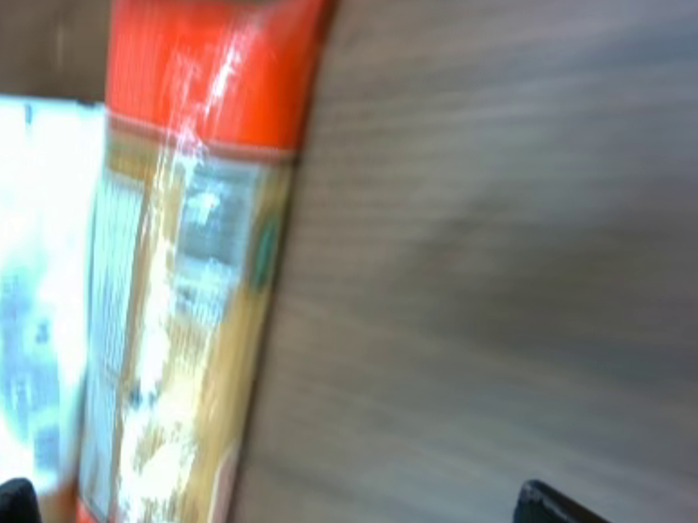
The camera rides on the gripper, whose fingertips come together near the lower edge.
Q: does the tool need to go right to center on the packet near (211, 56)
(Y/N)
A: N
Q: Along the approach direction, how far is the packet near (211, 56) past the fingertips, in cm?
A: 13.8 centimetres
